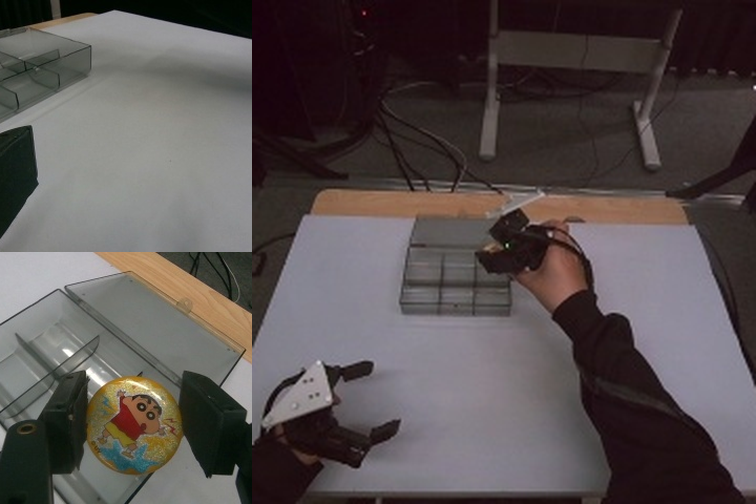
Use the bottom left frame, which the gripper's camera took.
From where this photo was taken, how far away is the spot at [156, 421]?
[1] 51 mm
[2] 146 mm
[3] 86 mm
3
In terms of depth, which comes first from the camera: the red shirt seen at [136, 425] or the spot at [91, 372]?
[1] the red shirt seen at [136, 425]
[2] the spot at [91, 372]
1
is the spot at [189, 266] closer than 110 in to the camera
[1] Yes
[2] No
1
